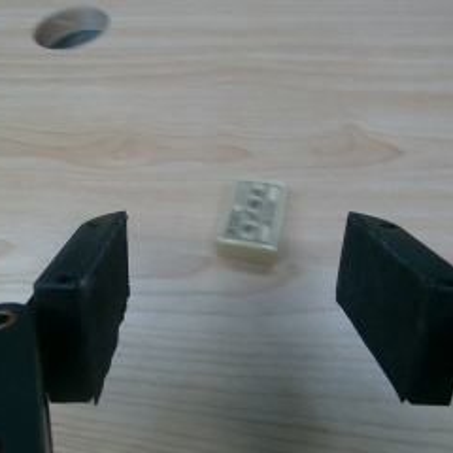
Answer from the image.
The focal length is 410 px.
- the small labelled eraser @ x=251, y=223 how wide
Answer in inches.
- About 0.8in, judging by the image.
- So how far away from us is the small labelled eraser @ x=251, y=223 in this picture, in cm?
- Roughly 15.2cm.
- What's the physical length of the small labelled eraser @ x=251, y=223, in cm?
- Maybe 3.3cm.
